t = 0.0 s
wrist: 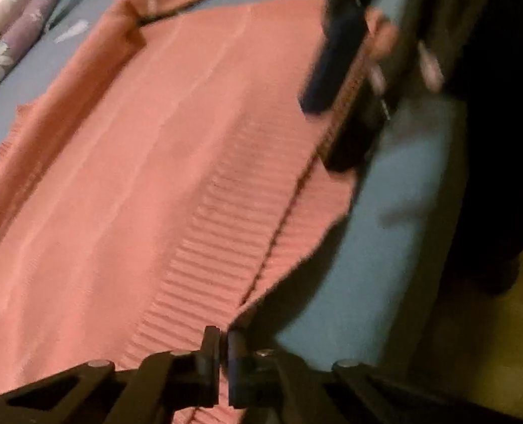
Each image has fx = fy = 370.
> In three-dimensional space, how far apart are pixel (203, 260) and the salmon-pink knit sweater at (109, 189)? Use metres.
0.12 m
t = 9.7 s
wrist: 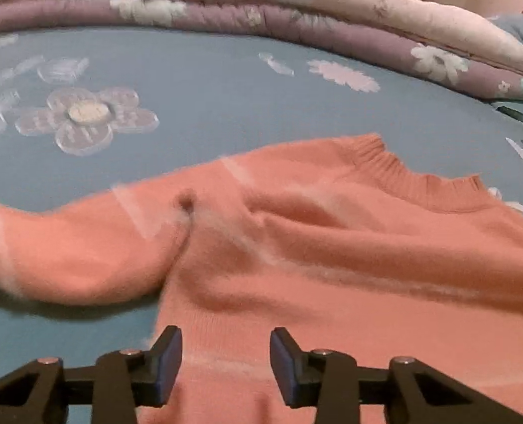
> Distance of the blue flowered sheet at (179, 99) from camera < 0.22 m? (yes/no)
No
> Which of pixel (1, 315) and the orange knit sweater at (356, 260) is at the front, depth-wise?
Pixel (1, 315)
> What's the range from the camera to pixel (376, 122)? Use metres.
0.52 m
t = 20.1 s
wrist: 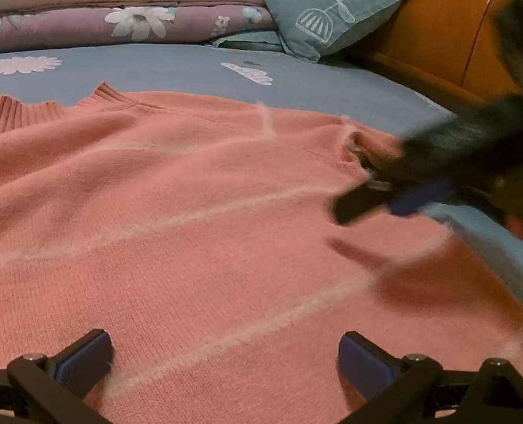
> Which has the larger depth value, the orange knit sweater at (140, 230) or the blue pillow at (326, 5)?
The blue pillow
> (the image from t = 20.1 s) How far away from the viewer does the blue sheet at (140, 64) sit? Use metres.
0.57 m
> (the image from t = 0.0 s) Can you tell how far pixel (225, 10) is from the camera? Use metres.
0.35 m
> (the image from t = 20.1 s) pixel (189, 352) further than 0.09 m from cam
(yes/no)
Yes
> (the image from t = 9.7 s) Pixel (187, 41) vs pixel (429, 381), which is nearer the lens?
Pixel (429, 381)
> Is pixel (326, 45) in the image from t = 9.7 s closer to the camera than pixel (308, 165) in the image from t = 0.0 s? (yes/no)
No
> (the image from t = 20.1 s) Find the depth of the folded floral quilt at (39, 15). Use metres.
0.61 m
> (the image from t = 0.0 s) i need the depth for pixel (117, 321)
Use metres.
0.19 m
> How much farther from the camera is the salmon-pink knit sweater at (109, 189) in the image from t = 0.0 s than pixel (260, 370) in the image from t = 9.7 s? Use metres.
0.07 m
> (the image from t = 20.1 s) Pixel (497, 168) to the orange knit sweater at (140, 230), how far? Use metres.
0.20 m
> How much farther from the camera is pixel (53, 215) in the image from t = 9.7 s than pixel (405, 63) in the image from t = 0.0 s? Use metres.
0.14 m
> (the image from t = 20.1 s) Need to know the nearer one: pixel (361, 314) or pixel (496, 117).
Pixel (496, 117)
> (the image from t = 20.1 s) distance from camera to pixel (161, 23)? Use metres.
0.77 m
